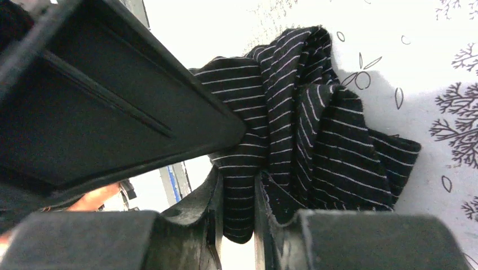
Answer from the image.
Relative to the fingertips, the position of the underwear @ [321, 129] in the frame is higher.
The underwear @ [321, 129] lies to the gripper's right.
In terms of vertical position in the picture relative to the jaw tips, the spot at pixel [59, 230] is further down.
